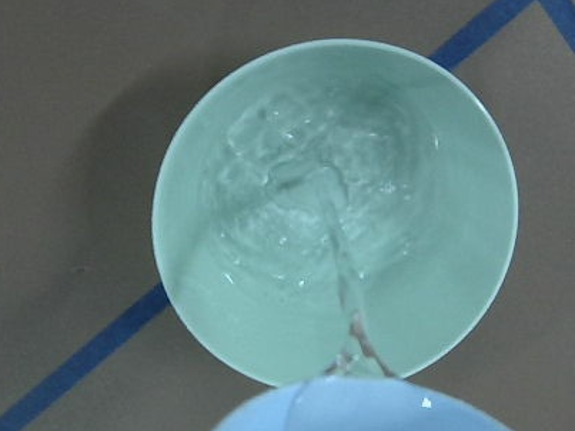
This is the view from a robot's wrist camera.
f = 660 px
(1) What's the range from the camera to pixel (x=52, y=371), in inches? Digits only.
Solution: 10.6
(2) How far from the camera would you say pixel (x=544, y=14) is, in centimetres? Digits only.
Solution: 24.6
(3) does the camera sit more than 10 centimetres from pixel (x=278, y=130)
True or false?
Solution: True.
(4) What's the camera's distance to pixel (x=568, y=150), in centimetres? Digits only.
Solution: 25.9
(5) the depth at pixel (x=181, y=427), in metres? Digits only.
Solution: 0.280
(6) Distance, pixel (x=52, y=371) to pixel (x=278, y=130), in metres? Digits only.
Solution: 0.135
